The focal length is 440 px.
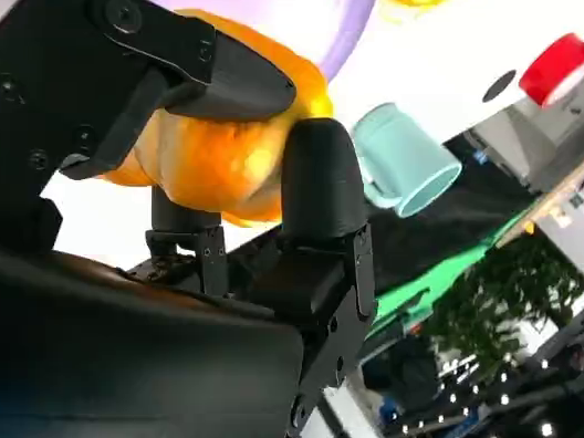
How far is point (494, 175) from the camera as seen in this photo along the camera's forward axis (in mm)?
1057

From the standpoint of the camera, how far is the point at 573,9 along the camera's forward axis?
505 millimetres

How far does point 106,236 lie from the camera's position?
1.150 feet

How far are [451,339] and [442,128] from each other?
13.534 ft

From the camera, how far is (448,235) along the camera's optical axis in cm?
97.2

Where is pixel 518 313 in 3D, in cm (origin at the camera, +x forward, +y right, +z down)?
(405.7, 218.2, 91.3)

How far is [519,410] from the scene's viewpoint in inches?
170.47

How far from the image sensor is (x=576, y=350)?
13.678ft

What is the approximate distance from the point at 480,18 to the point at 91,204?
0.374 meters

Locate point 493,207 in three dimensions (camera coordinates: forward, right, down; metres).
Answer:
(1.012, 0.482, -0.028)

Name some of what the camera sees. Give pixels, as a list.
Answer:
- roll [235, 163]

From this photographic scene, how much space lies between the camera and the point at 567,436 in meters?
4.071

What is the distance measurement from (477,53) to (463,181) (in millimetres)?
628

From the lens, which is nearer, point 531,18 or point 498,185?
point 531,18

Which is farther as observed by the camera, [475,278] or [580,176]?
[475,278]

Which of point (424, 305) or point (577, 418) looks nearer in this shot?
point (424, 305)

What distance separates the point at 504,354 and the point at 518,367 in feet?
1.129

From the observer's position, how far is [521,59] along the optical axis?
54.2 cm
